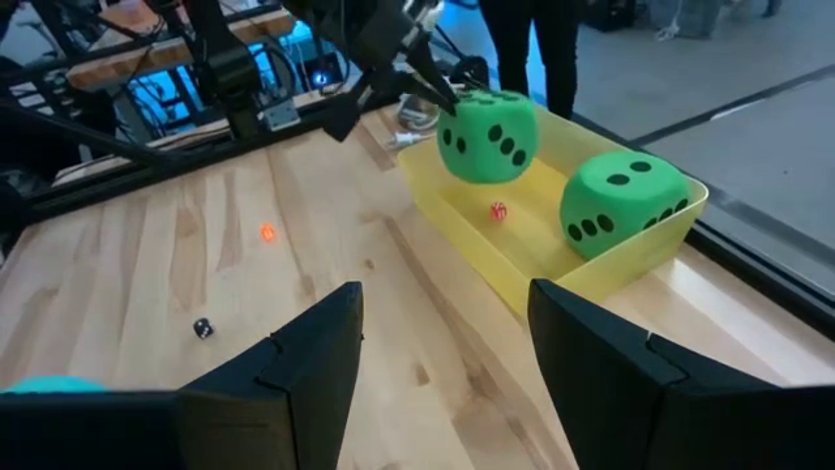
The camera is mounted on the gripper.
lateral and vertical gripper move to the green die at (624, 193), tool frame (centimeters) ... right 15.6 / down 3.4
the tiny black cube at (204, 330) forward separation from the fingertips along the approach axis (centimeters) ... 25.1
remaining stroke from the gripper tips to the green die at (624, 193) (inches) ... 9.3
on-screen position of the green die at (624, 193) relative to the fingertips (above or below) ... above
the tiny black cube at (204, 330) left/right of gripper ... left
